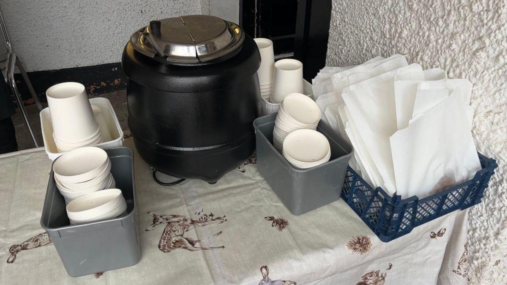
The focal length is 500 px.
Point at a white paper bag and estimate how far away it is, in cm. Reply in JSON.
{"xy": [376, 118], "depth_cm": 123.3}
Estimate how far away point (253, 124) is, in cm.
130.9
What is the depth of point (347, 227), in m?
1.24
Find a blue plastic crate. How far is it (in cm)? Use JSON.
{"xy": [413, 207], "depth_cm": 116.0}
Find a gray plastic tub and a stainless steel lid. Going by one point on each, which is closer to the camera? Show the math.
Gray plastic tub: pixel (97, 234), depth ≈ 104.7 cm
Stainless steel lid: pixel (188, 38), depth ≈ 119.0 cm
Compare the depths: 104.7 < 119.0
Answer: gray plastic tub
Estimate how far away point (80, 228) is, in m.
1.02
